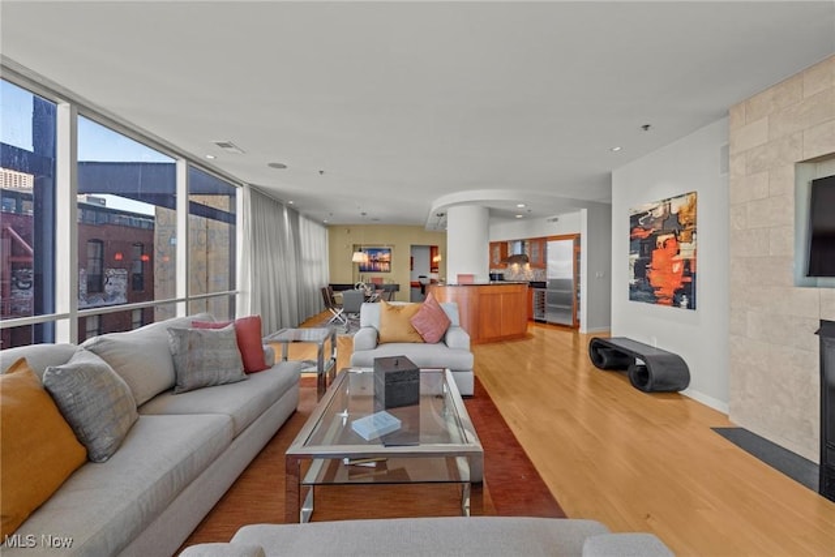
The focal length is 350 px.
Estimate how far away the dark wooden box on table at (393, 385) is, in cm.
221.1
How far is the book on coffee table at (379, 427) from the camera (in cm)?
187.8
